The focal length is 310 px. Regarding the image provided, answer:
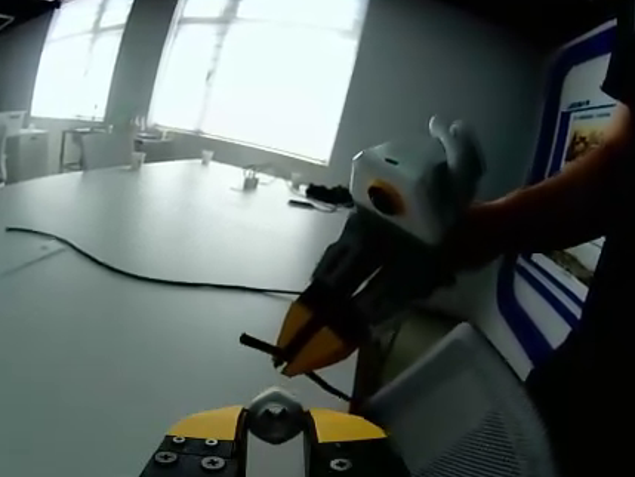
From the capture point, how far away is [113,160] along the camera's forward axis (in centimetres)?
129.7

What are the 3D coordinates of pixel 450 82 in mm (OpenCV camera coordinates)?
(1078, -1235, 2098)

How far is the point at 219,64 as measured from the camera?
2.536 metres

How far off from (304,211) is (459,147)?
1136 mm

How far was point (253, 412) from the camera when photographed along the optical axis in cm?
10.7

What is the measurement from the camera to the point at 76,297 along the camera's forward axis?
1.183ft

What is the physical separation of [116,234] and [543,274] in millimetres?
2121

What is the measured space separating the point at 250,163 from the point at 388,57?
4.909ft

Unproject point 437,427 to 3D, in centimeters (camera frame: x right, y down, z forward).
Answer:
(13.2, 19.0, 26.7)

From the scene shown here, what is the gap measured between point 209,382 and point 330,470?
0.984ft

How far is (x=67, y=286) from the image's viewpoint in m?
0.373

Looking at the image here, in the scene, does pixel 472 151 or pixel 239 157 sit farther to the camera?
pixel 239 157

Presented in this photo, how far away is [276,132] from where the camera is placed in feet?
8.479

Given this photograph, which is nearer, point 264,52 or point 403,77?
point 403,77

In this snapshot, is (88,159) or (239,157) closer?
(88,159)

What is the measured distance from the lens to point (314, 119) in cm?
249.0

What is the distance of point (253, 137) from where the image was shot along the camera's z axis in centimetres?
263.6

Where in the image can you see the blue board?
[579, 104]
